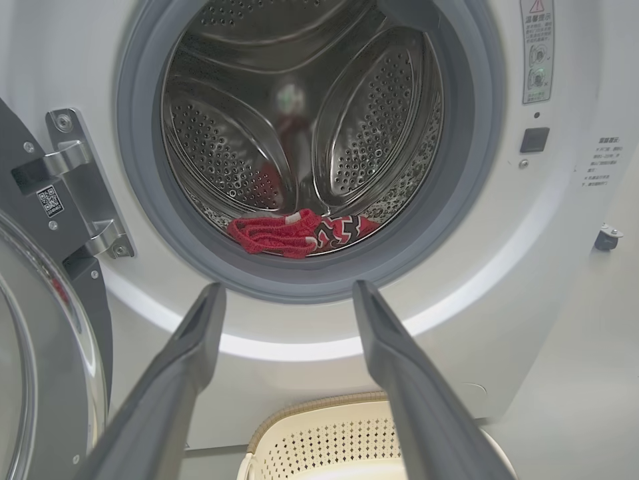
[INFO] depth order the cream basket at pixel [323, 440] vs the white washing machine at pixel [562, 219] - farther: cream basket
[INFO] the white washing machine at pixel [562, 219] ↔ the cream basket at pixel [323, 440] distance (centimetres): 38
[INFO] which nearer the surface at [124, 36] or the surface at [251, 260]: surface at [124, 36]
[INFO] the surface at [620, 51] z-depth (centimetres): 24
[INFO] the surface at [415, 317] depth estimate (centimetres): 38
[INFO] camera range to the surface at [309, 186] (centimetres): 59
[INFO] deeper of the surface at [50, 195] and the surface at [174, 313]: surface at [174, 313]
